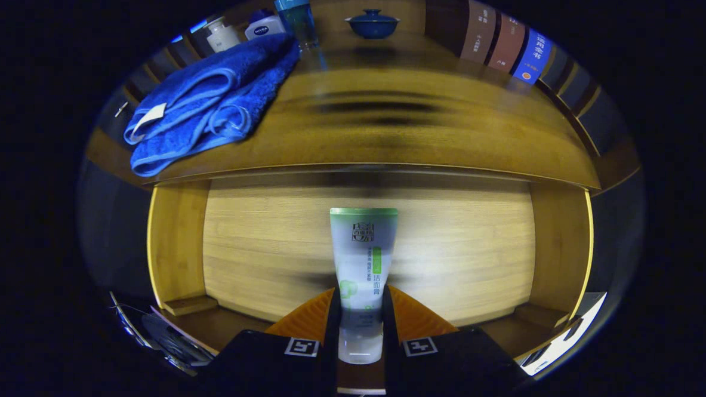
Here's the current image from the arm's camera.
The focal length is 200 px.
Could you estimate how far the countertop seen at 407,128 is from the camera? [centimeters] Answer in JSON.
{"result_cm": 11.6}
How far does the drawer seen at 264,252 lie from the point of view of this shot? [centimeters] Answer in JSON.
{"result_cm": 22.3}
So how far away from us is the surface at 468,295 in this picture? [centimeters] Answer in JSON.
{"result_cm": 17.7}
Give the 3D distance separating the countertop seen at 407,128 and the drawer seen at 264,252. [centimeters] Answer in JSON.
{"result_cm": 22.5}
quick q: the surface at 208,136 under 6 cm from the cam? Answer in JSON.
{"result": false}
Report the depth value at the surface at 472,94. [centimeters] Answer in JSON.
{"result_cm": 12.2}
